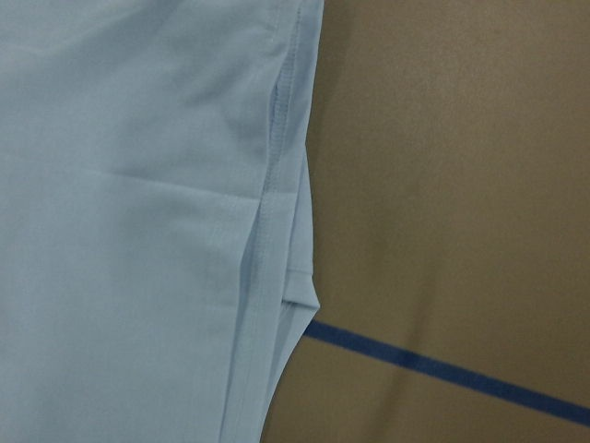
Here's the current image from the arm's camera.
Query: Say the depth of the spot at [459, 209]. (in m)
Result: 0.245 m.
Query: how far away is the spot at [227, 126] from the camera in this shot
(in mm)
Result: 240 mm.
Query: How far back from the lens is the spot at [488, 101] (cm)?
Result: 25.1 cm.
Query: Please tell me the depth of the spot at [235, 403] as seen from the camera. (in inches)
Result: 8.9 in.
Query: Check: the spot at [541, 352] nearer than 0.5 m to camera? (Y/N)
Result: Y.
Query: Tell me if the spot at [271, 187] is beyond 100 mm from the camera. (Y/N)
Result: Y.
